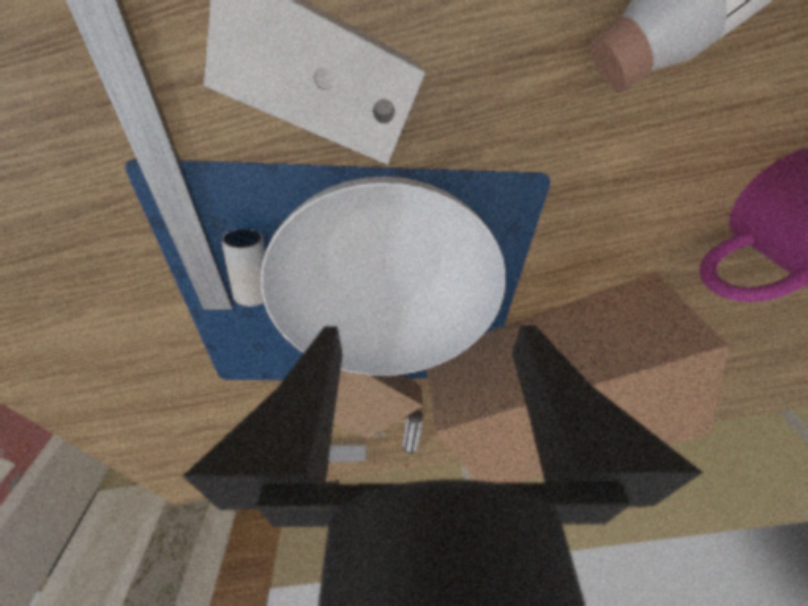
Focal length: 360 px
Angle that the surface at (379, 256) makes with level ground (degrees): 0
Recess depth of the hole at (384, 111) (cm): 1.9
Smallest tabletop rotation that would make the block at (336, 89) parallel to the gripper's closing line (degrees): 24
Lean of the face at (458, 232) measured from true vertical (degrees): 49
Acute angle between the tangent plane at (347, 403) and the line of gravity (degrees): 90
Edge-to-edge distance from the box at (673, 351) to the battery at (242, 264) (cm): 15.3
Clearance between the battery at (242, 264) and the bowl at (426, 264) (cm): 1.6
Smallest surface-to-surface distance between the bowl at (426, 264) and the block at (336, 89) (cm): 0.6
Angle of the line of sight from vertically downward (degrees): 41
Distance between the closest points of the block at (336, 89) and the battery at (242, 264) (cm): 8.7
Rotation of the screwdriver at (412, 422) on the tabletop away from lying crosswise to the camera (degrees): 85
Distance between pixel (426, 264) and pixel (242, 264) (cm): 13.2
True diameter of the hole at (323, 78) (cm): 0.9
